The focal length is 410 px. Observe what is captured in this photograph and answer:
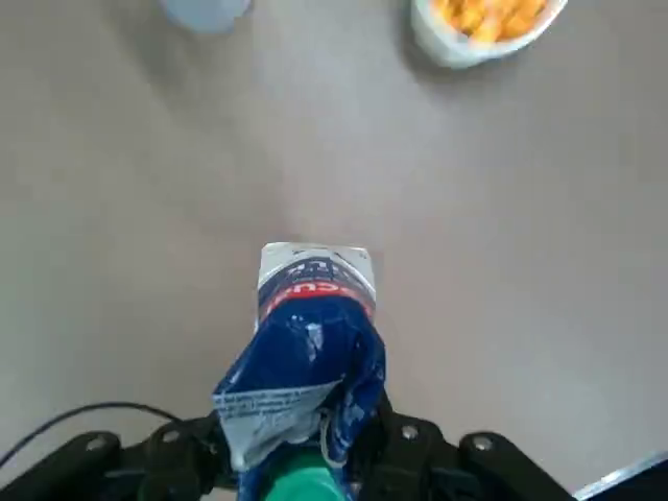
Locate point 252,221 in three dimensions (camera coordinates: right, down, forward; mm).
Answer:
(-82, -32, 388)

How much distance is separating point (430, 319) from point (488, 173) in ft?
0.502

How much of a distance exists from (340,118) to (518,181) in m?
0.178

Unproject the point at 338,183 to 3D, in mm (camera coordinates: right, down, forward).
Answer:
(1, -68, 382)

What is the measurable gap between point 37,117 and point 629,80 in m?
0.547

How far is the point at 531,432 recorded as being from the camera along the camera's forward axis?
429 millimetres

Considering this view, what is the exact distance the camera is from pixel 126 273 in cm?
39.7

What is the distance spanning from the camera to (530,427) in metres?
0.428

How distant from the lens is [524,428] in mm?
428

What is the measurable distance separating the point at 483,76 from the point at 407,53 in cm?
7.3

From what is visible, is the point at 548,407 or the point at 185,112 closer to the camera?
the point at 185,112

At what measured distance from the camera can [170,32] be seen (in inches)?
14.10

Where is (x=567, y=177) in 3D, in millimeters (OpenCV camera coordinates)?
(219, -73, 382)

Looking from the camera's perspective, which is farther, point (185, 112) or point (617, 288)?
point (617, 288)

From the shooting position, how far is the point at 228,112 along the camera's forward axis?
0.370 meters

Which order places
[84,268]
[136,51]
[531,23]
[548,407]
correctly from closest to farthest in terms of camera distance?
1. [531,23]
2. [136,51]
3. [84,268]
4. [548,407]

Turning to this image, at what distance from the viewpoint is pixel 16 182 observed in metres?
0.381

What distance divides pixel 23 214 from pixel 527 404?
54.2 cm

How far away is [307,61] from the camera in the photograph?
363 millimetres

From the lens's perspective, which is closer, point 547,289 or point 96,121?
point 96,121

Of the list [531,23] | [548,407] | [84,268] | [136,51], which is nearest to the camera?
[531,23]

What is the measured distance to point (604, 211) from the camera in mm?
388

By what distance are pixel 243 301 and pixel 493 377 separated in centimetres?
26.8
